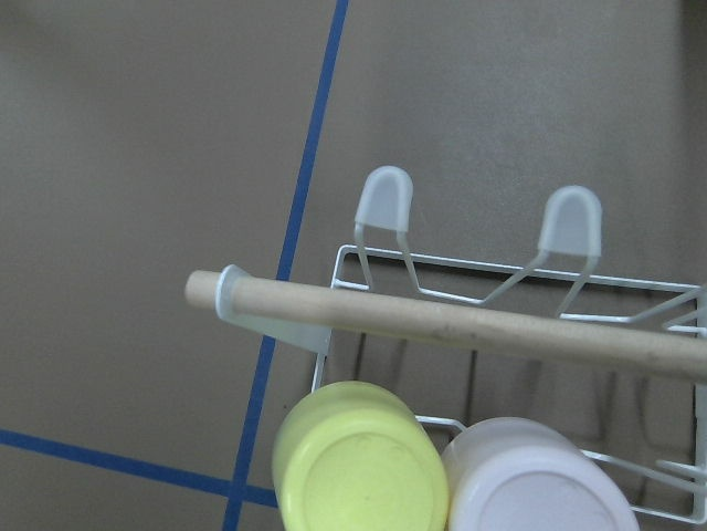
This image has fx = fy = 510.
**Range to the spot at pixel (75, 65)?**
Roughly 44.7 cm.

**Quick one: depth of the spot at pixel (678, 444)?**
Roughly 29.5 cm.

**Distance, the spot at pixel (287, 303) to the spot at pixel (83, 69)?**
Roughly 39.0 cm.

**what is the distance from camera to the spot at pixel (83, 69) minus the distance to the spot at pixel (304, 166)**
Roughly 6.1 cm.

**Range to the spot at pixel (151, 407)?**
Roughly 35.5 cm.

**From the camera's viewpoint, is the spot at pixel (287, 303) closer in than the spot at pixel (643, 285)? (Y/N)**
Y.

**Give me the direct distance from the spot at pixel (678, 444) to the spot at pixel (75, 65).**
Roughly 53.7 cm.

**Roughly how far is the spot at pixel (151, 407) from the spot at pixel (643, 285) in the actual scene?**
Roughly 33.5 cm.

